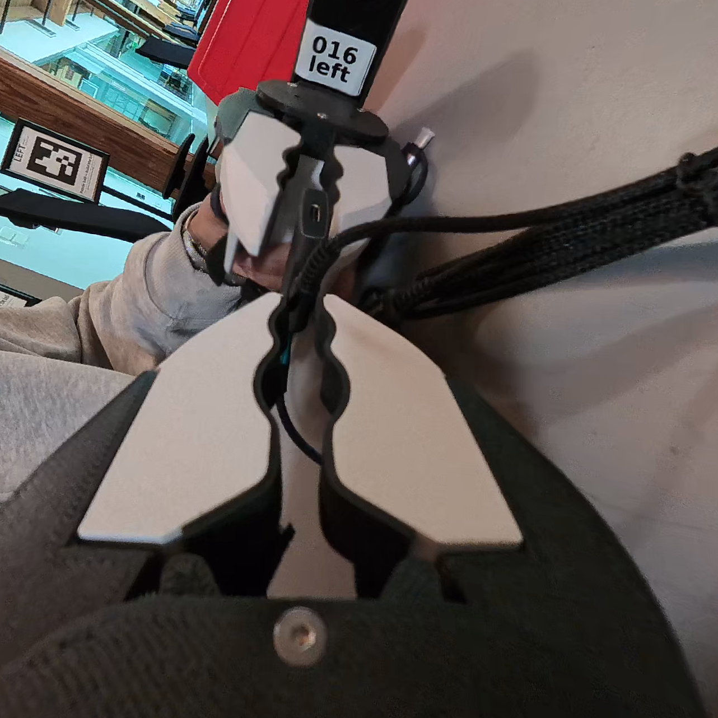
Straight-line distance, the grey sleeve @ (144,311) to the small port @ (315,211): 26.3cm.
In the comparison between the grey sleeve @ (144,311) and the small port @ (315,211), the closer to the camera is the small port.
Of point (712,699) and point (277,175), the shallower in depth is point (712,699).
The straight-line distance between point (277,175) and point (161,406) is 11.1cm.
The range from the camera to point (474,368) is 16.8cm.
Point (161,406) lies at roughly 8.4cm from the camera.
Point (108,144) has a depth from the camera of 160.7cm.
